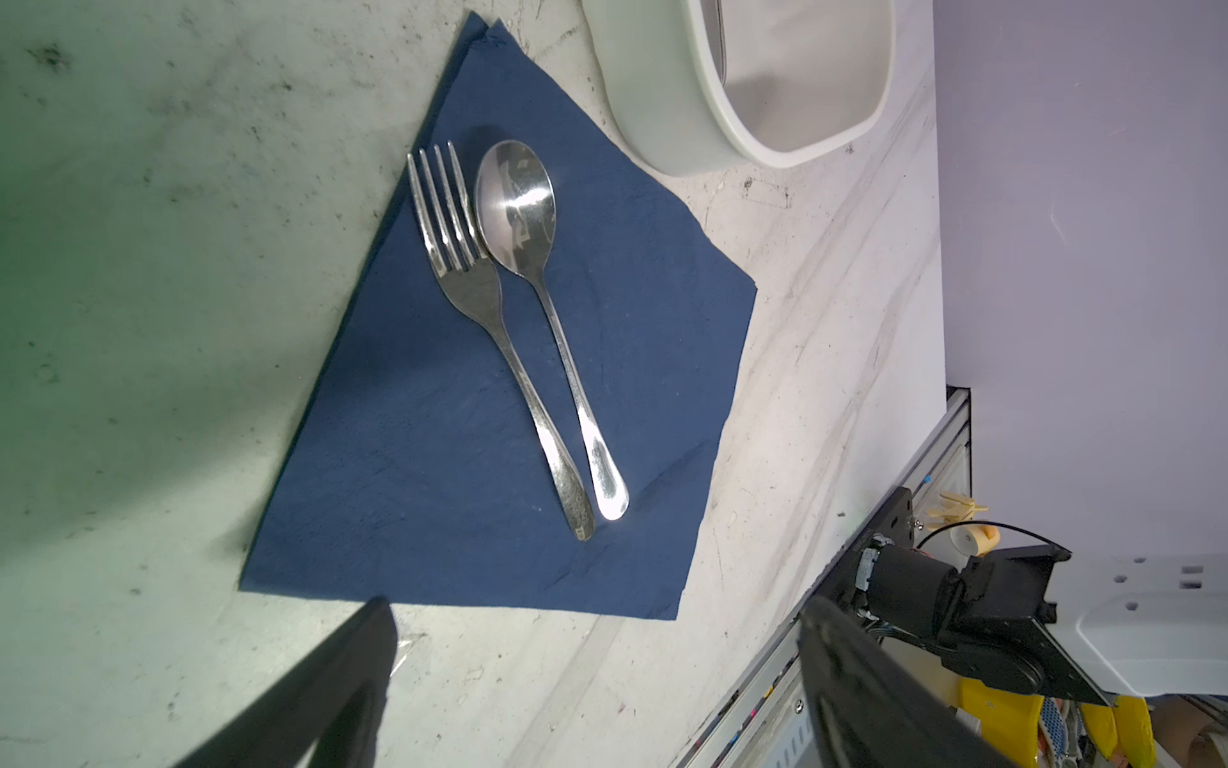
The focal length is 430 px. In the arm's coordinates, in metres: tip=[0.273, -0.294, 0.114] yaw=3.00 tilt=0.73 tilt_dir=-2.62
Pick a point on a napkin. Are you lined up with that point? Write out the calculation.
Napkin: pixel (411, 466)
Spot straight below the gripper: (459, 508)
Gap right in the image ≈ -0.017 m
Gap up in the image ≈ 0.018 m
Image right, in the arm's axes = (cos(yaw), sin(yaw)) = (cos(3.00), sin(3.00)) = (-0.990, 0.141)
Image up, in the arm's axes = (-sin(yaw), cos(yaw)) = (-0.141, -0.990)
Move = gap right * image right + gap up * image up = -0.017 * (-0.990, 0.141) + 0.018 * (-0.141, -0.990) = (0.014, -0.020) m
New position = tip + move = (0.273, -0.294) + (0.014, -0.020) = (0.287, -0.314) m
Length of the move = sqrt(0.014^2 + (-0.020)^2) = 0.024 m
Lined up (within 0.02 m)? 0.024 >= 0.02, so no
